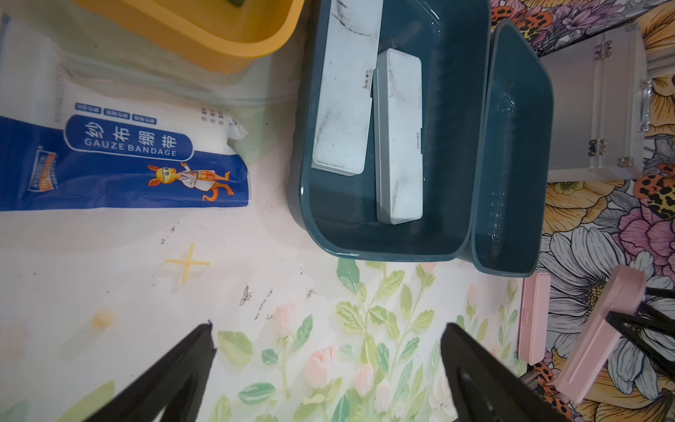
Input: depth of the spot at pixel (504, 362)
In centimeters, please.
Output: approximately 52.7 centimeters
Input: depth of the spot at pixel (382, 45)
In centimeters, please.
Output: approximately 30.4 centimeters
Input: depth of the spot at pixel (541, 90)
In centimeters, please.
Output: approximately 45.1 centimeters
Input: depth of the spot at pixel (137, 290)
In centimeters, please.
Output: approximately 18.0 centimeters
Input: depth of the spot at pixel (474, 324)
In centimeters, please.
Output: approximately 45.2 centimeters
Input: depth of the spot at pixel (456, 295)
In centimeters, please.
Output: approximately 41.6 centimeters
